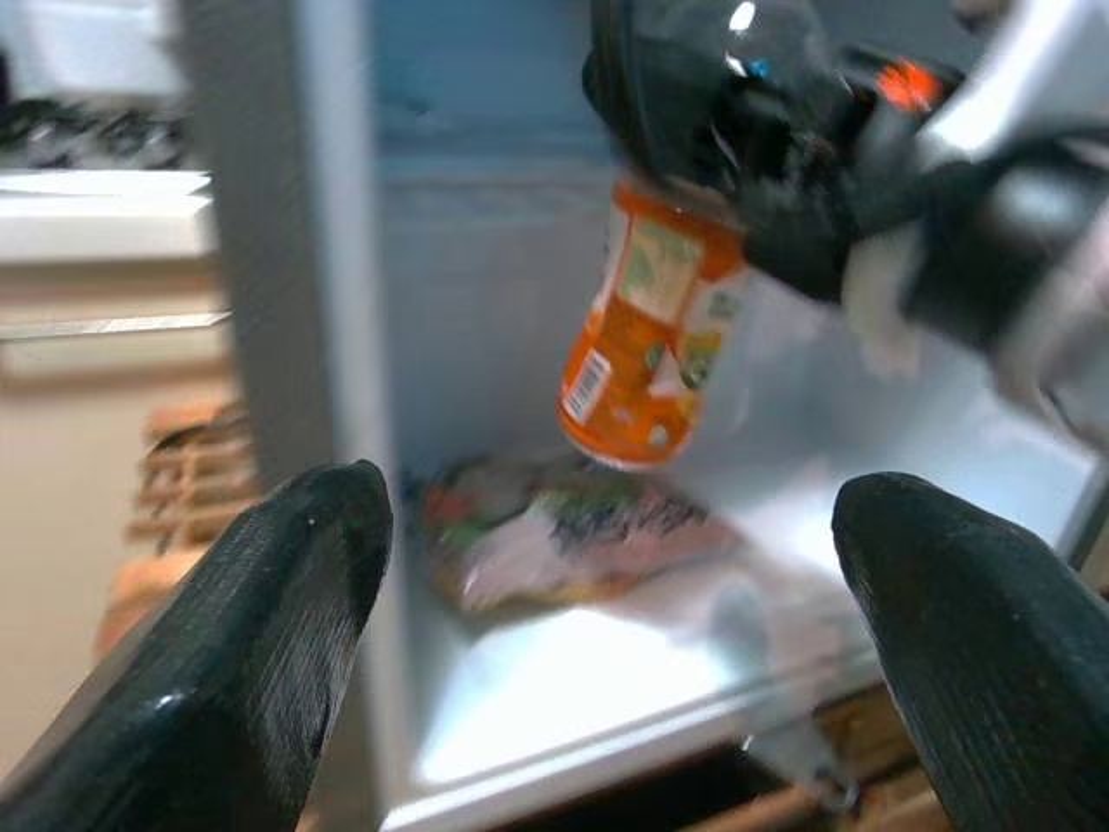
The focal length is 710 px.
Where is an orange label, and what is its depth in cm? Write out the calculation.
Pixel: (652, 330)
Endpoints: (588, 314), (720, 351)
Size in pixels = sqrt((720 - 588)^2 + (351 - 314)^2) = 137 px
Real size ≈ 4.9 cm
Depth = focal length * real size / size in pixels = 710 * 4.9 / 137 = 25.4 cm
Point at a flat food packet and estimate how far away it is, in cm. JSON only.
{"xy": [557, 531], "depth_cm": 33.1}
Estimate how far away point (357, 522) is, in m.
0.087
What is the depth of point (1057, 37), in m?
0.129
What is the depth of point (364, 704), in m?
0.226
